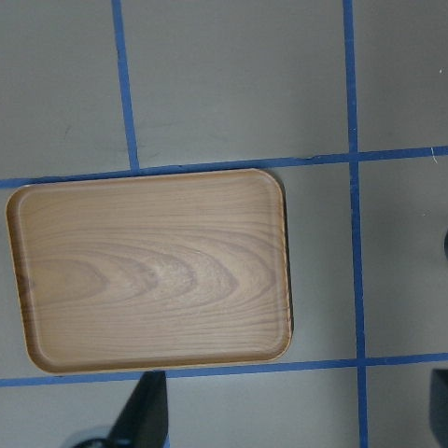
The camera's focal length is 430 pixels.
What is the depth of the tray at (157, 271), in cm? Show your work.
True span ≈ 31.3 cm
Opposite edges: (17, 282), (287, 263)
Span in pixels = √((287 - 17)² + (282 - 263)²) = 271 px
Depth = focal length · true span / span in pixels = 430 · 31.3 / 271 = 49.7 cm
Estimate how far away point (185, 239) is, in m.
0.49
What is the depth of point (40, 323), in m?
0.51
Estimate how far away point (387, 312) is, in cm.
50.3
